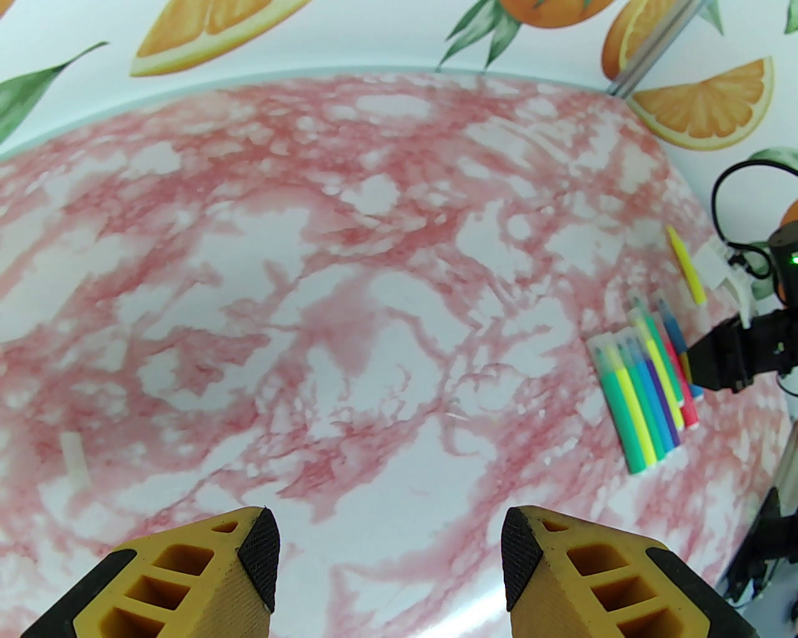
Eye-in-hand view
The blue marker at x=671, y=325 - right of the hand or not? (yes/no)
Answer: Yes.
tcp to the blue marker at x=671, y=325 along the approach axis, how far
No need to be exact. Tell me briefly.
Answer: 26 cm ahead.
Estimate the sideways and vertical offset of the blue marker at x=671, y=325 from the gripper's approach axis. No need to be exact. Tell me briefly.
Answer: Shift 32 cm right and 9 cm down.
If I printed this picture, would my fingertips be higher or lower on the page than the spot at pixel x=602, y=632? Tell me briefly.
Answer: In the picture, the fingertips appear higher than the spot at pixel x=602, y=632.
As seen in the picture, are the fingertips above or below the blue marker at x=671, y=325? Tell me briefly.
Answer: The fingertips appear below the blue marker at x=671, y=325 in the picture.
